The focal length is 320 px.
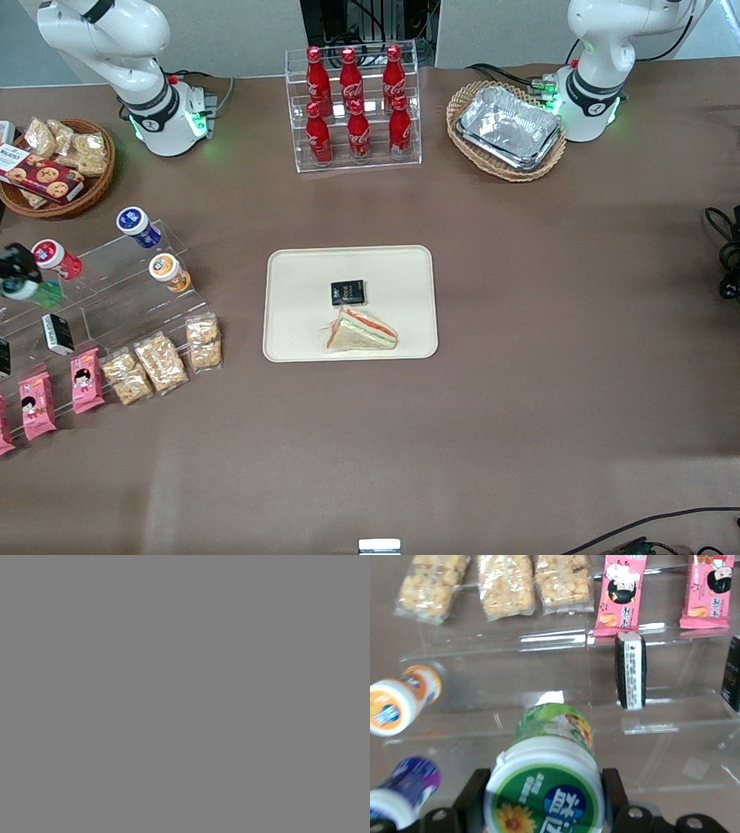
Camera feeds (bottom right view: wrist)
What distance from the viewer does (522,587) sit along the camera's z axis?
0.391 m

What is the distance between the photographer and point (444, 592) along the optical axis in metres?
0.401

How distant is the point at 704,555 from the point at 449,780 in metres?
0.390

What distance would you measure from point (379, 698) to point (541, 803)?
25.4 centimetres

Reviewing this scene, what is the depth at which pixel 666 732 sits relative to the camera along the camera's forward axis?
0.485 m

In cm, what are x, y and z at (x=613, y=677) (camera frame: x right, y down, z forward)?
(8.6, -2.3, 46.5)

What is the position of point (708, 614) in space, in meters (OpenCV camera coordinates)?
(0.184, -0.095, 0.367)

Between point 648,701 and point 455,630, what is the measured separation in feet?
0.991

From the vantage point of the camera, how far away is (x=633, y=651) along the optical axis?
12.31 inches

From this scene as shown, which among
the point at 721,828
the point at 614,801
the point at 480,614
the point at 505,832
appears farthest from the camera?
the point at 480,614

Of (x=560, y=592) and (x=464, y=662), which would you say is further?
(x=464, y=662)

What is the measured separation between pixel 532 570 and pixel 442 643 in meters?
0.174

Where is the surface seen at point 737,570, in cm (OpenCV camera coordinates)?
(24.6, -16.6, 40.5)

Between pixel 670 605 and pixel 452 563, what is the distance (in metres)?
0.297

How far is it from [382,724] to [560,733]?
0.827 feet

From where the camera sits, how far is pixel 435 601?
40.1 centimetres

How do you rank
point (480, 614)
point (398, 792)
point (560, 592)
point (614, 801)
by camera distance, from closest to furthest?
point (614, 801) < point (398, 792) < point (560, 592) < point (480, 614)

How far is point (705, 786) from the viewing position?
50.9 centimetres

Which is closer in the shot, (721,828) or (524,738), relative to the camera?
(721,828)

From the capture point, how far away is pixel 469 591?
17.46 inches

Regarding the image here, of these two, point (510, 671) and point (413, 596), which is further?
point (510, 671)

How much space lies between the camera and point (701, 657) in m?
0.447

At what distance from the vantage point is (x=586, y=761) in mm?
136
